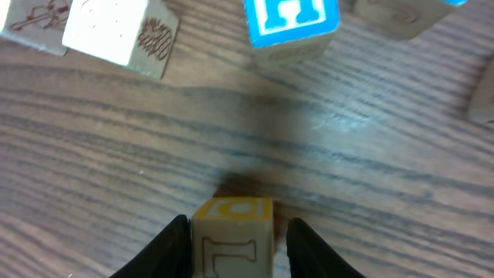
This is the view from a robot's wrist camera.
<question>Is the yellow-topped letter cube at (232, 212) positioned less than 1.9 centimetres from the arm's fingertips?</question>
<answer>yep</answer>
